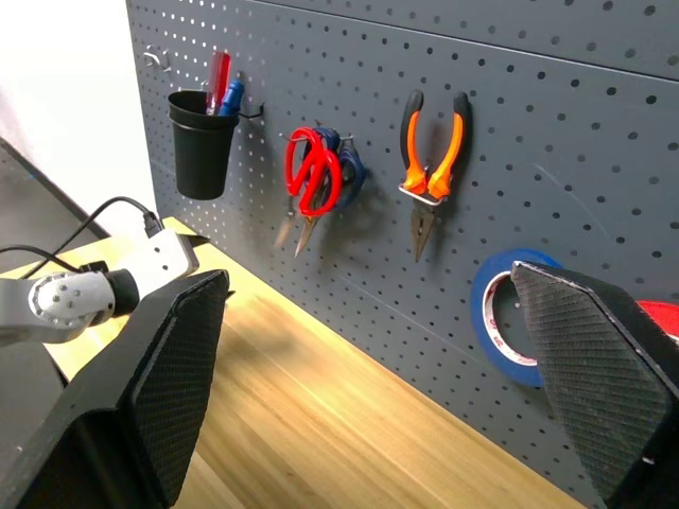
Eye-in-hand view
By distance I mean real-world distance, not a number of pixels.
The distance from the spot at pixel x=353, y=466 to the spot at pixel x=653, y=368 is 0.438 m.
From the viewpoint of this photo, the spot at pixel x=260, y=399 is 0.500 m away.
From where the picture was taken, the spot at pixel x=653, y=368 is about 0.061 m away.
